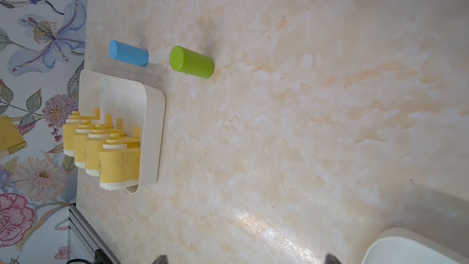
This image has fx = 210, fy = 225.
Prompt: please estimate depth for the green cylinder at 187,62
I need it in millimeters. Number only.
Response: 276

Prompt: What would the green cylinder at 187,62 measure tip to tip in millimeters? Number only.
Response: 61

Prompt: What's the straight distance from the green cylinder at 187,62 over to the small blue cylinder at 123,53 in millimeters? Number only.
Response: 170

